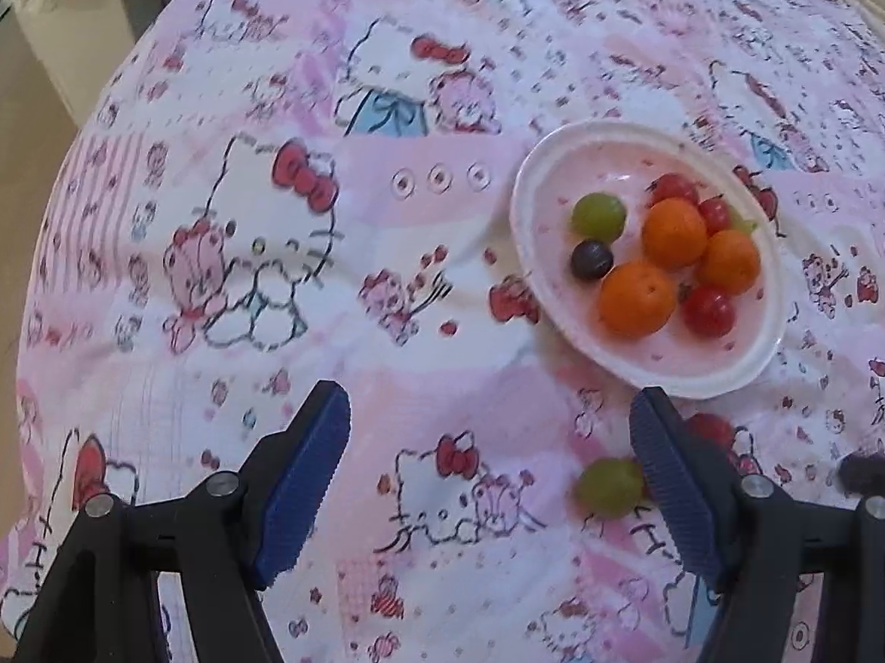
the green grape at column 600, row 217 grasp width:
3.2 cm
distance from camera to the green grape at column 600, row 217:
27.3 cm
straight-line distance the green grape at column 600, row 217 to the patterned cloth at column 278, row 207:
18.6 cm
